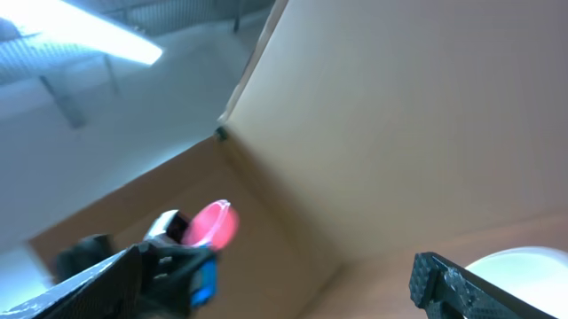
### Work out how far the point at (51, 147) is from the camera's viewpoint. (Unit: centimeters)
204.6

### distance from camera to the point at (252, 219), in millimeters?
1078

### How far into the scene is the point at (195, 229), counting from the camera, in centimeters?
40.8

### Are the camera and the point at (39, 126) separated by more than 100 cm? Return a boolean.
true

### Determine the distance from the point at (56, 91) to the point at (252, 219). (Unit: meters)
1.939

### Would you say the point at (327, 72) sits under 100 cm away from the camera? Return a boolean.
true

